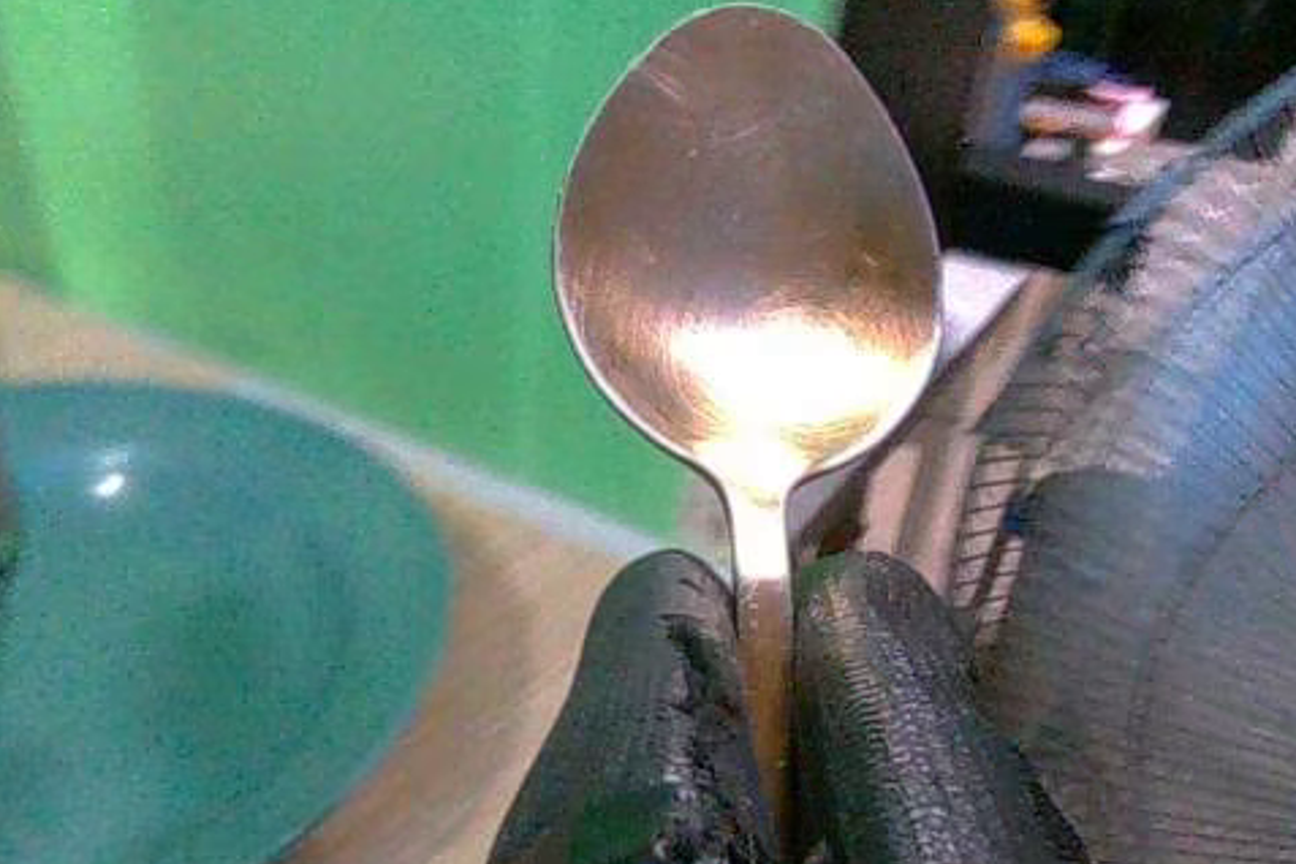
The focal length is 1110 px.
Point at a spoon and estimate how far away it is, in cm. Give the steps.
Location: (748, 245)
Endpoints: (653, 442), (941, 315)
Span in the image = sqrt((941 - 653)^2 + (442 - 315)^2) = 315 px
Actual span: about 3.6 cm
Distance = focal length * actual span / span in the image = 1110 * 3.6 / 315 = 12.7 cm
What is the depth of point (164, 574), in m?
0.294
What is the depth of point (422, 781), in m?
0.246
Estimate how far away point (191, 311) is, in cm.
40.5
